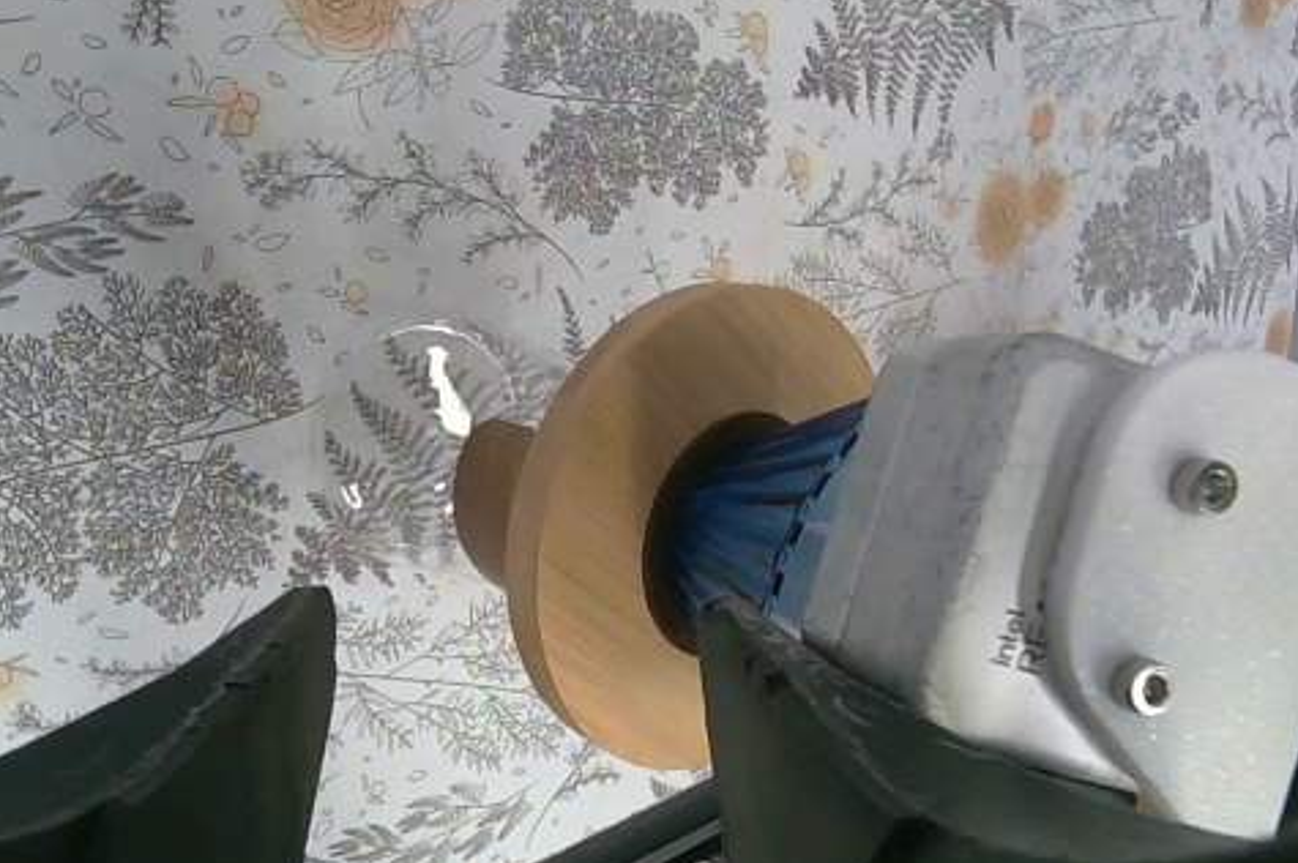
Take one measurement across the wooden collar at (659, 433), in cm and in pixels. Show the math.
Real size ≈ 10.3 cm
Edge pixels: (543, 699), (726, 281)
Size in the image = √((726 - 543)² + (699 - 281)²) = 456 px
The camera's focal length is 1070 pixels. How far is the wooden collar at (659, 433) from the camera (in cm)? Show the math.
Depth = focal length · real size / size in the image = 1070 · 10.3 / 456 = 24.2 cm
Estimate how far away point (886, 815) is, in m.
0.073
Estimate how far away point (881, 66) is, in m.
0.467
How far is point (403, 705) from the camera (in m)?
0.389
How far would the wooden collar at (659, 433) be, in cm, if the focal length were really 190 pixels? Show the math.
Depth = focal length · real size / size in the image = 190 · 10.3 / 456 = 4.3 cm
